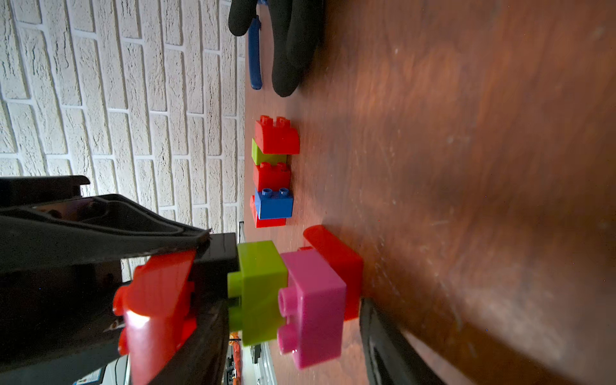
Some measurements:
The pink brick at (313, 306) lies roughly 0.019 m from the fingertips.
